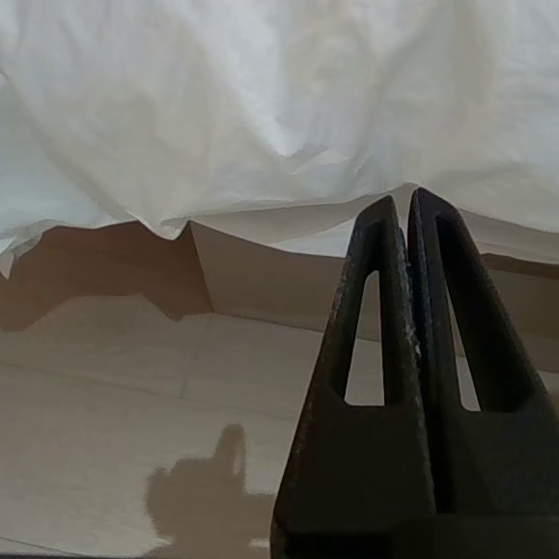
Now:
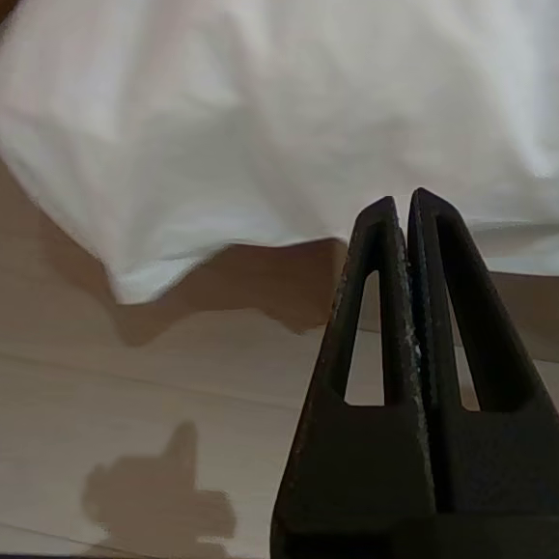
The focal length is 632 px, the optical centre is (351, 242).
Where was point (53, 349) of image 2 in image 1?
out of view
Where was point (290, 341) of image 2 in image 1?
[167, 327]
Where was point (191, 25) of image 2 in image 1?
out of view
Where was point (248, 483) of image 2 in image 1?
[104, 464]
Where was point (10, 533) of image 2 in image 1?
out of view
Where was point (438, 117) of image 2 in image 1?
[177, 95]
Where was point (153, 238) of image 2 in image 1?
out of view
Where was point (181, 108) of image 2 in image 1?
out of view
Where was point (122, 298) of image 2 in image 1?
out of view
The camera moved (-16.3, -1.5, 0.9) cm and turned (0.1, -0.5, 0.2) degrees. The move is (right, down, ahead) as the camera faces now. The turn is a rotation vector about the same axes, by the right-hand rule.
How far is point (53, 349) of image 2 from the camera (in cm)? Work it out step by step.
Same point in image 1: out of view, so can't triangulate
Depth ≈ 83.1 cm
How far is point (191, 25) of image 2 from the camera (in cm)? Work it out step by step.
Same point in image 1: out of view, so can't triangulate
Depth ≈ 41.0 cm
